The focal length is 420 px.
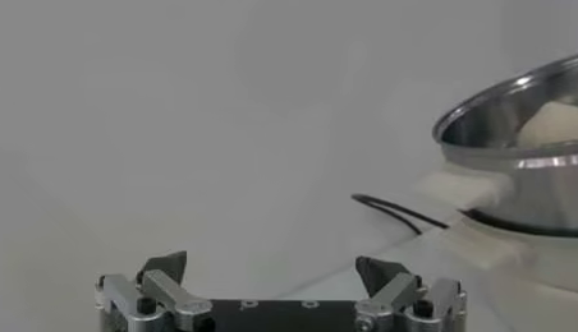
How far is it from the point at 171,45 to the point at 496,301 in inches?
19.15

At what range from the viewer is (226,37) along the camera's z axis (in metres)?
0.582

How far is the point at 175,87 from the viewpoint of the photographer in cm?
56.8

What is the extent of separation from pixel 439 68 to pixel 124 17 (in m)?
0.478

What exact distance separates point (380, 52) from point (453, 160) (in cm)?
30.4

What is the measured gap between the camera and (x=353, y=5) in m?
0.634

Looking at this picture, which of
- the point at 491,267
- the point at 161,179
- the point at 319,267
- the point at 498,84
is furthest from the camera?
the point at 319,267

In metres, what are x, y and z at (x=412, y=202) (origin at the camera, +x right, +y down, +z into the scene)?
(0.199, 0.059, 0.712)

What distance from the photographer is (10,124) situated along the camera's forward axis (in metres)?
0.506

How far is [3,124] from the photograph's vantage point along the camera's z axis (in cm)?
50.3

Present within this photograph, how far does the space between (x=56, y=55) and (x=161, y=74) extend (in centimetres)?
13.4

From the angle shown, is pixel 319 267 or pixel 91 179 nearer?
pixel 91 179

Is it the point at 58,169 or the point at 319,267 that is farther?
the point at 319,267

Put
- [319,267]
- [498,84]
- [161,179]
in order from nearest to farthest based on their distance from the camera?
[498,84]
[161,179]
[319,267]

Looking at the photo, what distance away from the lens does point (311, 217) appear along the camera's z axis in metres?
0.662

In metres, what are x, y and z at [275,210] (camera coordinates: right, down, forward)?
(-0.022, 0.067, 0.642)

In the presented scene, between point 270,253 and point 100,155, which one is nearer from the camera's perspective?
point 100,155

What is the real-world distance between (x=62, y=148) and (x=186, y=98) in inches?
6.99

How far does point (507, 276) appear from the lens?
0.399 metres

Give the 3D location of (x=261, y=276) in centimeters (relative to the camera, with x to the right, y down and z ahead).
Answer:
(-4.4, 17.1, 65.1)

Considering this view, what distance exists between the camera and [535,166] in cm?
32.8

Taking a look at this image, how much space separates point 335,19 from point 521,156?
0.377 m

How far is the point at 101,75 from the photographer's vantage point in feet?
1.757
